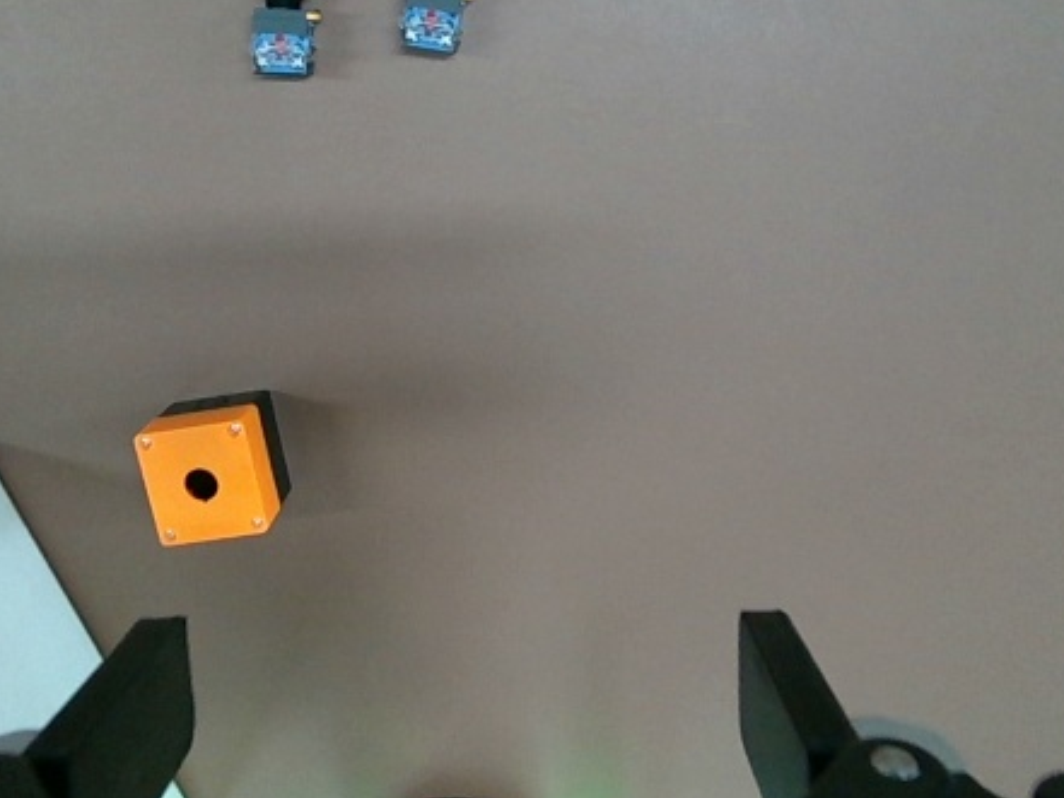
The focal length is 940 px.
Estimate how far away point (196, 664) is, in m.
0.694
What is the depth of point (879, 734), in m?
0.701
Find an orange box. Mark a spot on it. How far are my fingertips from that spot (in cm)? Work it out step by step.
Where the fingertips would meet: pixel (465, 630), depth ≈ 16.4 cm
Orange box: pixel (213, 461), depth ≈ 59.1 cm
Forward = object depth − fingertip depth = 59.1 − 16.4 = 42.7 cm
Right of the fingertips ≈ -18.8 cm
Down from the fingertips ≈ 4.9 cm
Total distance = √(forward² + right² + down²) = √(42.7² + (-18.8)² + 4.9²) = 46.9 cm
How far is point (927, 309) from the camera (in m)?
0.628
